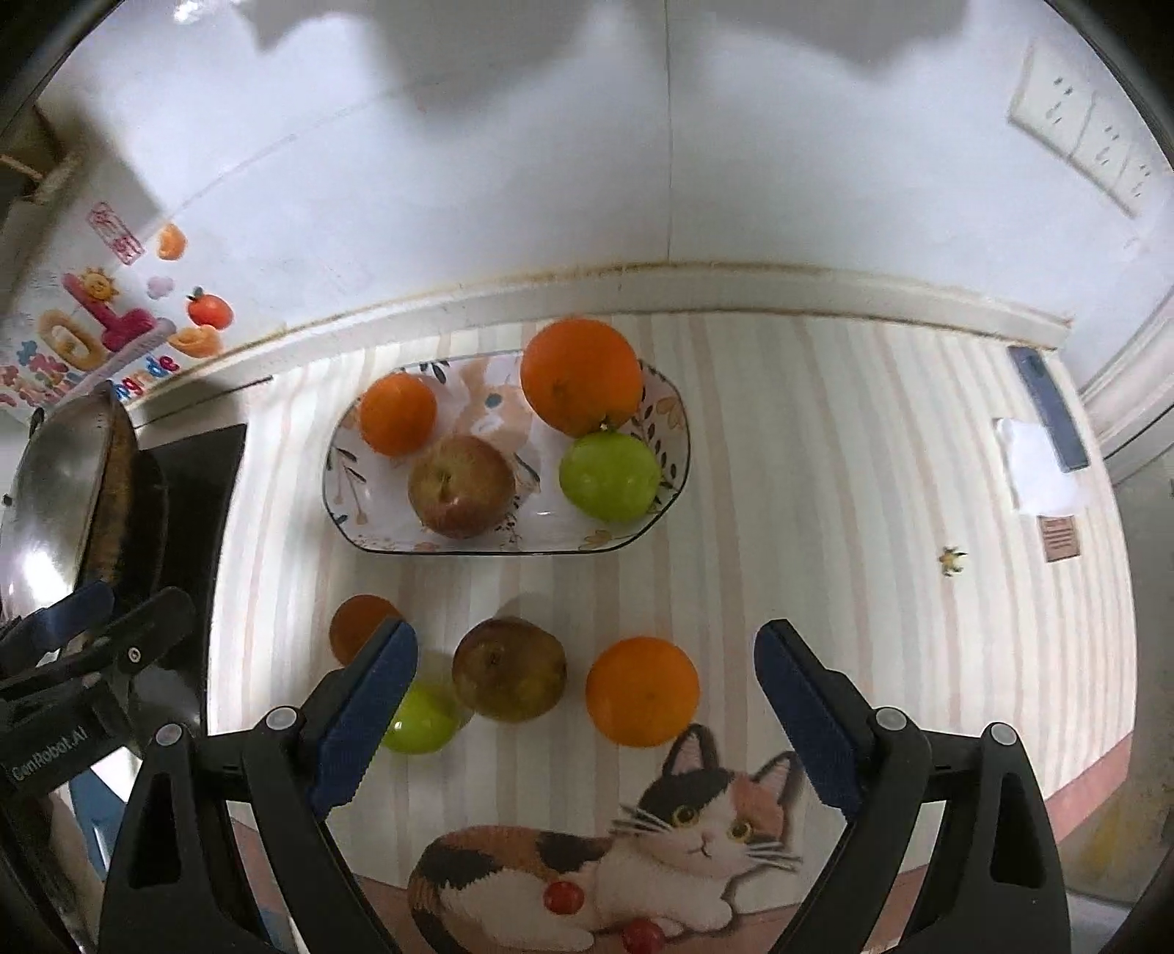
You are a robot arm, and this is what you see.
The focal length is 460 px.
Vertical direction of the green apple from the brown pear in the frame: up
As the camera sees it, getting the plate seen at x=665, y=506 to the green apple seen at x=609, y=475 takes a move of 36 mm to the left, 18 mm up and 18 mm back.
